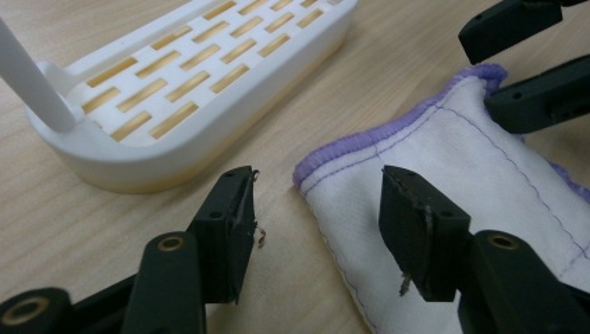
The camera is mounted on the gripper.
In this image, which is closer: pixel column 301, row 176 or pixel column 304, row 67? Answer in a sentence.
Answer: Between pixel column 301, row 176 and pixel column 304, row 67, the one more in the foreground is pixel column 301, row 176.
depth of pixel column 281, row 56 relative to pixel column 413, row 240, how much more
Round it. Answer in a sentence.
Answer: The depth of pixel column 281, row 56 minus the depth of pixel column 413, row 240 comes out to 5 cm.
How far does the camera sit from pixel column 434, row 52? Round it. Answer in a sentence.
Answer: Measured from the camera, pixel column 434, row 52 is 18 cm away.
Find out if pixel column 369, row 167 is farther than 30 cm from the camera
Yes or no?
Answer: No.
Checking: how far is pixel column 313, row 233 from pixel column 301, row 176? Round it. Answer in a sentence.
Answer: In the real scene, pixel column 313, row 233 and pixel column 301, row 176 are separated by 2 cm, point to point.
Tell me the distance from the viewpoint to pixel column 313, row 233. Round it. Tell me briefly.
Answer: The camera depth at pixel column 313, row 233 is 12 cm.
